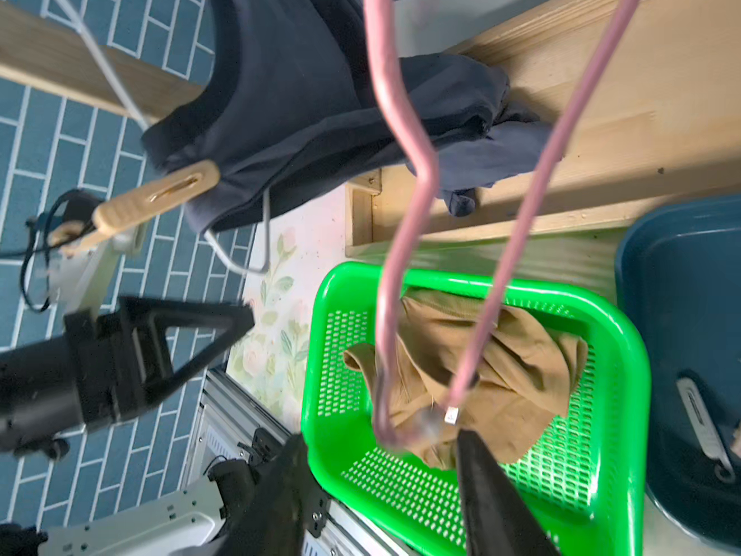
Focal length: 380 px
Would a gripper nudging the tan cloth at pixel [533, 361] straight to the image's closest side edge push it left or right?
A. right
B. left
A
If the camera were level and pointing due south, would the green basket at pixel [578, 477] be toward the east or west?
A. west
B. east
A
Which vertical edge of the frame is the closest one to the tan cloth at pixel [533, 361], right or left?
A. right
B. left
A
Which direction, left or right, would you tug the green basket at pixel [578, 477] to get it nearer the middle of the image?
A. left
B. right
A
